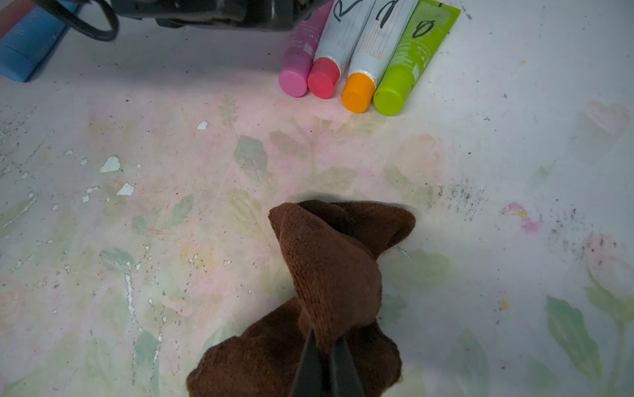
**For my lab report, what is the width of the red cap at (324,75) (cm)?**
2.7

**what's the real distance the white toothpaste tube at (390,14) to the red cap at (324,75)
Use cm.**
9.7

